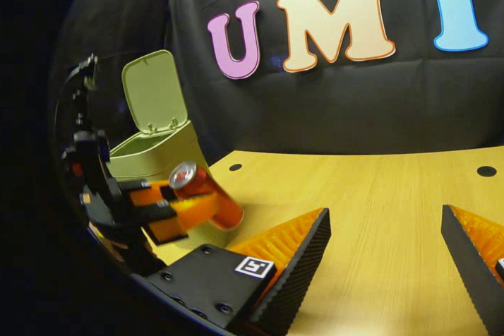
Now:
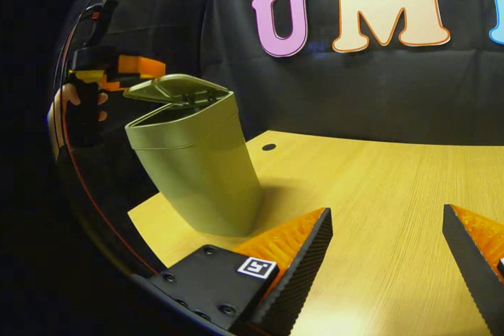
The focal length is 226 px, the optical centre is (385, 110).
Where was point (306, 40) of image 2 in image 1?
[259, 61]
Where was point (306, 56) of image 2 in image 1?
[260, 77]
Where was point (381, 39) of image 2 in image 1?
[328, 56]
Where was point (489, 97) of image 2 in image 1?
[439, 104]
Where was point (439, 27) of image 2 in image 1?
[384, 39]
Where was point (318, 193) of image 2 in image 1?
[283, 207]
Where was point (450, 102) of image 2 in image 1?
[400, 112]
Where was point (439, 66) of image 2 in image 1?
[387, 78]
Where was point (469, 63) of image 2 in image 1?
[416, 72]
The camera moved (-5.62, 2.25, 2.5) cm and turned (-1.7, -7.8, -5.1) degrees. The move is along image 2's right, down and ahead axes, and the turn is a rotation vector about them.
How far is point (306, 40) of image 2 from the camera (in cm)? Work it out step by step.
Same point in image 1: (259, 61)
Lens distortion: too large to triangulate
Depth: about 74.7 cm
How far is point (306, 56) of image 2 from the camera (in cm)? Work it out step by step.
Same point in image 1: (260, 77)
Lens distortion: too large to triangulate
Depth: about 76.6 cm
